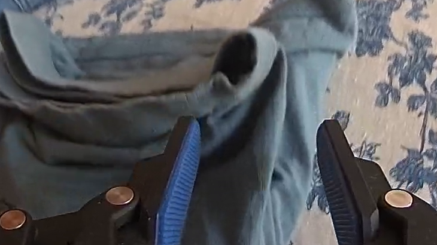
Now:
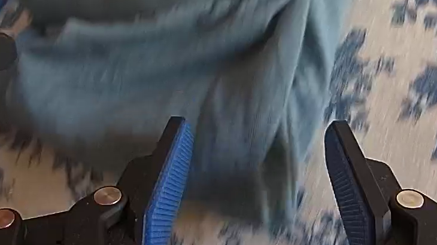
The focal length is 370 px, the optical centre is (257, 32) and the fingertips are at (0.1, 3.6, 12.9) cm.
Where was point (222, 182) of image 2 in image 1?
out of view
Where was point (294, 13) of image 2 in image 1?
[276, 98]
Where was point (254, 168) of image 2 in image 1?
out of view
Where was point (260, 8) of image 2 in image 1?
[242, 95]
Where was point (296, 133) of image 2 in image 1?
[279, 222]
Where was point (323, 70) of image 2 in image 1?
[306, 161]
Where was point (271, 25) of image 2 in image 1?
[253, 114]
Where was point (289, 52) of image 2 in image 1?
[270, 137]
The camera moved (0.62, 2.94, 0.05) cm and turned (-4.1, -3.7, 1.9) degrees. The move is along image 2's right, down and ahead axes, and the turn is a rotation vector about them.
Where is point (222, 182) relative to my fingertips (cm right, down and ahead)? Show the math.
In image 1: out of view, so can't triangulate
Estimated depth ≈ 13.3 cm
Right of the camera ≈ -1.3 cm
Down from the camera ≈ 5.7 cm
Offset = (right, down, depth) - fingertips = (-1.3, 5.7, 13.3) - (0.1, 3.6, 12.9) = (-1.4, 2.1, 0.4) cm
Between the fingers? no
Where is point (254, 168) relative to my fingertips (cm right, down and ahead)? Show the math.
In image 1: out of view, so can't triangulate
Estimated depth ≈ 12.9 cm
Right of the camera ≈ -0.1 cm
Down from the camera ≈ 5.0 cm
Offset = (right, down, depth) - fingertips = (-0.1, 5.0, 12.9) - (0.1, 3.6, 12.9) = (-0.2, 1.4, 0.0) cm
Between the fingers? maybe
